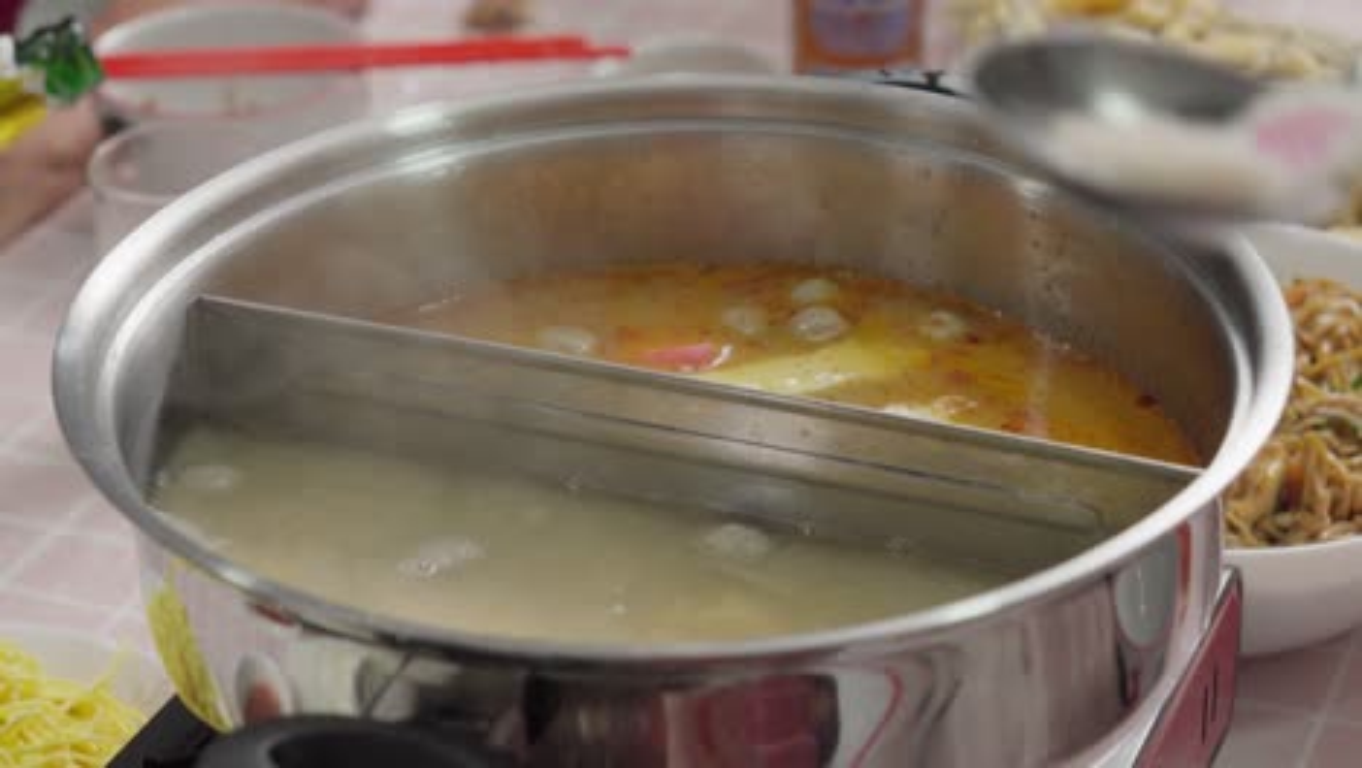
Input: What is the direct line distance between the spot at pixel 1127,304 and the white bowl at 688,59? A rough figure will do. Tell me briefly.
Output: Best guess: 40 centimeters.
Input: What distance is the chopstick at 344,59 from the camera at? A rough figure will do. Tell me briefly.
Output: I'd say 117 centimeters.
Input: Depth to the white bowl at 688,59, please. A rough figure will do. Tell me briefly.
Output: I'd say 126 centimeters.
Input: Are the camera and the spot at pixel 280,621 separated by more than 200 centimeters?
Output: no
